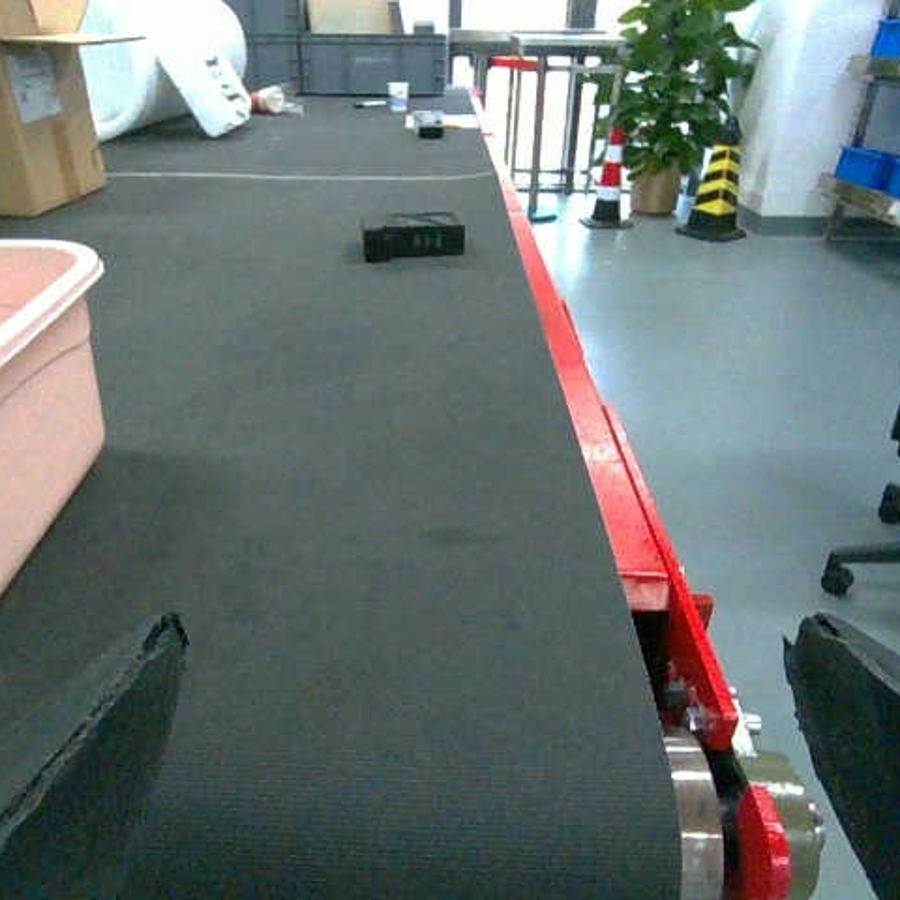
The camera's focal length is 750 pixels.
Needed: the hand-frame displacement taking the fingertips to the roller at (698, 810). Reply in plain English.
Using the gripper's own axes, the move from the fingertips to the roller at (698, 810) is 11.7 centimeters to the right, 23.3 centimeters down and 13.7 centimeters forward.

